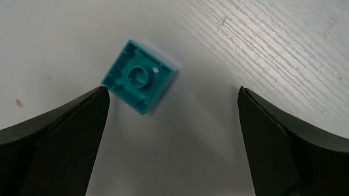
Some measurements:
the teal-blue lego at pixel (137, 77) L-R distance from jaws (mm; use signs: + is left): +21
